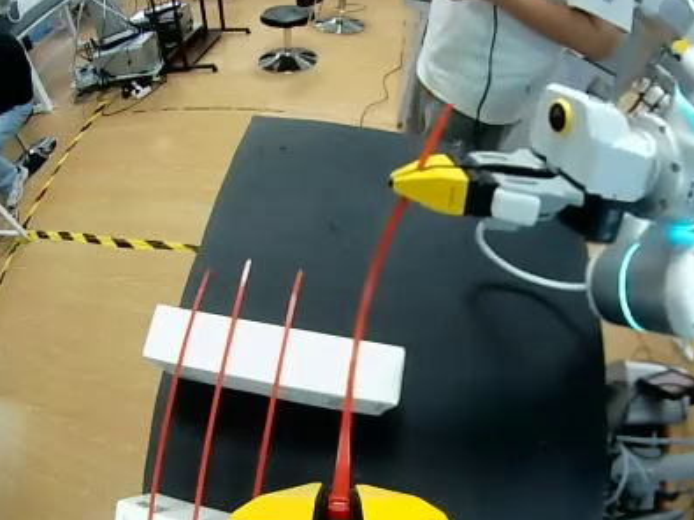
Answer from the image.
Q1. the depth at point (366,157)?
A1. 67.2 centimetres

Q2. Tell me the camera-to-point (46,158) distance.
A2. 168.8 centimetres

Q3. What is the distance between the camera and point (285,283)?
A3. 52.8 centimetres

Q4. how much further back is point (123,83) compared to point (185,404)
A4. 154.3 centimetres

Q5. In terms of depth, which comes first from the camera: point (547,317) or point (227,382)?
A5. Point (227,382)

